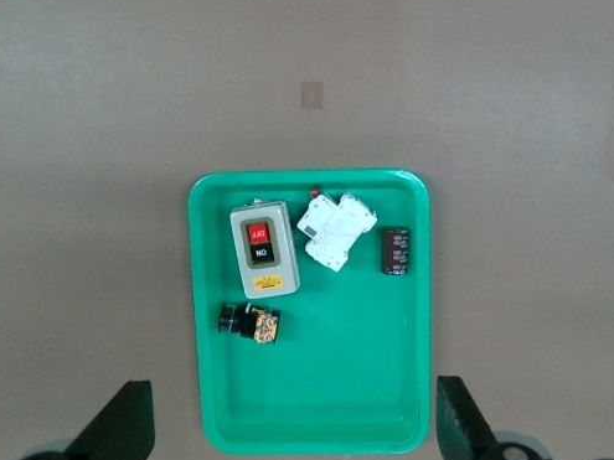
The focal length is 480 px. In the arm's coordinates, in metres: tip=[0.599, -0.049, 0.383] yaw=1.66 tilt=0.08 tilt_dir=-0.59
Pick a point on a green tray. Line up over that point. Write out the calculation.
Green tray: at (341, 383)
Where the gripper would land: (334, 215)
Gap right in the picture: about 0.004 m
Gap up in the picture: about -0.208 m
Picture right, in the arm's axes = (cos(yaw), sin(yaw)) = (cos(1.66), sin(1.66)) = (-0.089, 0.996)
Picture up, in the arm's axes = (-sin(yaw), cos(yaw)) = (-0.996, -0.089)
Move = gap right * picture right + gap up * picture up = 0.004 * (-0.089, 0.996) + (-0.208) * (-0.996, -0.089) = (0.207, 0.022) m
New position = tip + move = (0.599, -0.049) + (0.207, 0.022) = (0.806, -0.027) m
Distance to move = sqrt(0.207^2 + 0.022^2) = 0.208 m
Lined up already (within 0.02 m)? 0.208 >= 0.02, so no
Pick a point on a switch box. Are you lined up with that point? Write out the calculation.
Switch box: at (262, 225)
Where the gripper would land: (334, 215)
Gap right in the picture: about -0.074 m
Gap up in the picture: about -0.005 m
Picture right, in the arm's axes = (cos(yaw), sin(yaw)) = (cos(1.66), sin(1.66)) = (-0.089, 0.996)
Picture up, in the arm's axes = (-sin(yaw), cos(yaw)) = (-0.996, -0.089)
Move = gap right * picture right + gap up * picture up = -0.074 * (-0.089, 0.996) + (-0.005) * (-0.996, -0.089) = (0.012, -0.073) m
New position = tip + move = (0.599, -0.049) + (0.012, -0.073) = (0.611, -0.122) m
Distance to move = sqrt(0.012^2 + (-0.073)^2) = 0.074 m
Lined up (within 0.02 m)? 0.074 >= 0.02, so no
